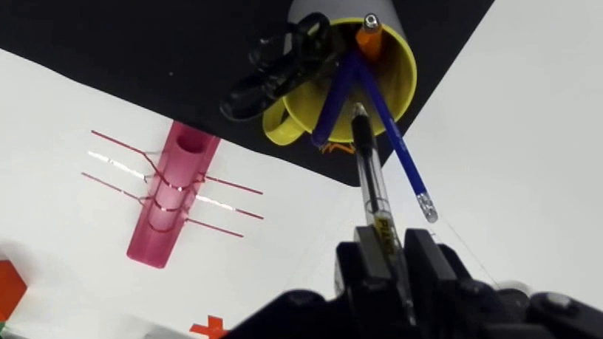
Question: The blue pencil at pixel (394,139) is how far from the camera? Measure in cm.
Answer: Approximately 31.4 cm.

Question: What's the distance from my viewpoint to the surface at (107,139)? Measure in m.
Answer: Approximately 0.462 m.

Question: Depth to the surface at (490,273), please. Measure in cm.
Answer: Approximately 52.8 cm.

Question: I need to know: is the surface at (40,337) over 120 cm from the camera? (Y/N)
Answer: N.

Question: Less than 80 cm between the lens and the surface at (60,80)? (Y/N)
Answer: Y.

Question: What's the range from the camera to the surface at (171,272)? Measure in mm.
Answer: Approximately 560 mm.

